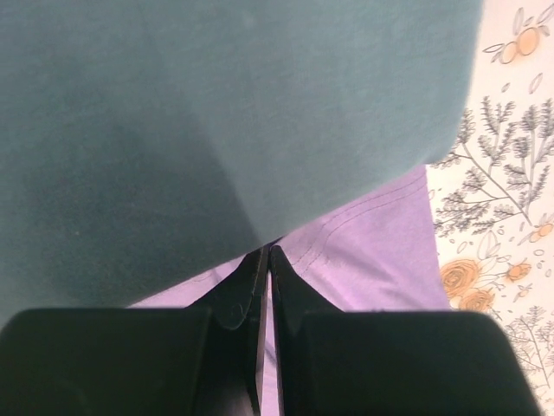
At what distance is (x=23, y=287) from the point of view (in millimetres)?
75

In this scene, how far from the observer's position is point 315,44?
0.206 ft

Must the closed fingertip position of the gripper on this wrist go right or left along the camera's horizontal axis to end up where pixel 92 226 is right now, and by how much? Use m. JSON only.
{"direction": "left", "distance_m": 0.036}

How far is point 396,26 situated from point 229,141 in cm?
3.9

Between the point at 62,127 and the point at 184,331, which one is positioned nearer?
the point at 184,331

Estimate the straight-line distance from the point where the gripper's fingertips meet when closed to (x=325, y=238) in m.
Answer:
0.058

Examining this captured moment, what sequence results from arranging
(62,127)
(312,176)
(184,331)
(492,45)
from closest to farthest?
1. (184,331)
2. (62,127)
3. (312,176)
4. (492,45)

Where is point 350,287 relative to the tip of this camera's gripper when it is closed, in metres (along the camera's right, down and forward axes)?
(0.053, 0.031, 0.070)

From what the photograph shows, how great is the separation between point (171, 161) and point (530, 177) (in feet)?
0.761

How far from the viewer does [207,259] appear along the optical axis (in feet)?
0.294

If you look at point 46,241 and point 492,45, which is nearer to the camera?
point 46,241

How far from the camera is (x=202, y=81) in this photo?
0.198 feet

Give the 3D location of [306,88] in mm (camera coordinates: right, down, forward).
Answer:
(7, -24, 67)

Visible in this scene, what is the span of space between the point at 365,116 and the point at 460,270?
0.213 m

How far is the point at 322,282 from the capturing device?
21.3 cm

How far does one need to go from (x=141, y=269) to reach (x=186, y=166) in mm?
31

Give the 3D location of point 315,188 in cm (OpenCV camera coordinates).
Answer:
(1.1, -0.6, 8.6)

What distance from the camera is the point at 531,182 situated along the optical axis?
0.212 metres

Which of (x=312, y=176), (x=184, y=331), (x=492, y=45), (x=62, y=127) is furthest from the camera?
(x=492, y=45)

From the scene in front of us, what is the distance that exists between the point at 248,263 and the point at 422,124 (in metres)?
0.069

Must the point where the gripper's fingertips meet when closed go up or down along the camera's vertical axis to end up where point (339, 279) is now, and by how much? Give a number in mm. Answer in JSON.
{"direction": "down", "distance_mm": 25}

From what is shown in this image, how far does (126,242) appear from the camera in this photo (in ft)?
0.247

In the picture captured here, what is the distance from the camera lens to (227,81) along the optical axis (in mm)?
62

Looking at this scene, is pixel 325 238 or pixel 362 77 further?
pixel 325 238

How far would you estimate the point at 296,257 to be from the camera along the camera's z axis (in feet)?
0.648

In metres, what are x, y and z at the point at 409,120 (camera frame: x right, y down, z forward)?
(0.033, -0.021, 0.079)
